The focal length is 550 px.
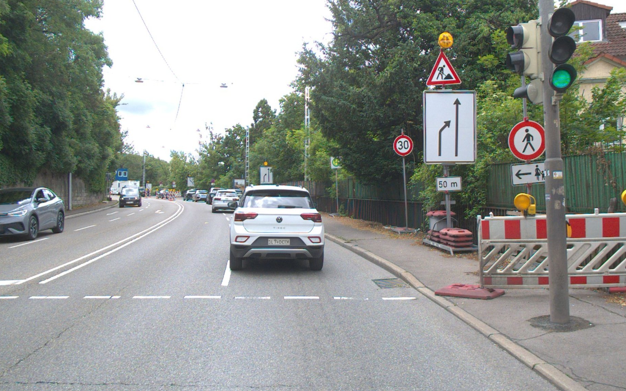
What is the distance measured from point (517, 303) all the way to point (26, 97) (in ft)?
76.3

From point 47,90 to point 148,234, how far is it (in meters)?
15.6

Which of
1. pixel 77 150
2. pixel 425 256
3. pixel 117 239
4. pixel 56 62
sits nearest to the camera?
pixel 425 256

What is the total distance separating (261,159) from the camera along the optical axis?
55.9 meters

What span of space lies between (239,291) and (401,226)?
456 inches

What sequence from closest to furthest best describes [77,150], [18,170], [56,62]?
1. [18,170]
2. [56,62]
3. [77,150]

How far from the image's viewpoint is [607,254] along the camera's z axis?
781 cm

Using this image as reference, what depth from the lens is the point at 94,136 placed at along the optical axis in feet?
136

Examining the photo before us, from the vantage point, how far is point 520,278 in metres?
7.47

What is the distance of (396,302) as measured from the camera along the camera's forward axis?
751cm

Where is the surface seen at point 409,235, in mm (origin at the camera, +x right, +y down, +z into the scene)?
(2774, 1098, 15903)

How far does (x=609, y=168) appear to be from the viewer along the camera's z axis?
8.13 meters

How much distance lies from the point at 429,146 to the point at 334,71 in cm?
937

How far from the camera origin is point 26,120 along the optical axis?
81.3 ft

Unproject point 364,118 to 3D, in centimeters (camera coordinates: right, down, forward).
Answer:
(165, -234, 1752)

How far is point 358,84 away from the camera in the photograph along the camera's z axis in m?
20.2

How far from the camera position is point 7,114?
74.7 feet

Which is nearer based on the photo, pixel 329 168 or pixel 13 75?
pixel 13 75

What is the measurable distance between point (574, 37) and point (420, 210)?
11450mm

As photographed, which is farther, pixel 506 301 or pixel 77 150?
pixel 77 150

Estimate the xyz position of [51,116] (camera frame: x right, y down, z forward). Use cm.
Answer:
(-1365, -392, 2887)

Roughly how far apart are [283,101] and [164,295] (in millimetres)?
41873

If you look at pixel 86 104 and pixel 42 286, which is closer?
pixel 42 286
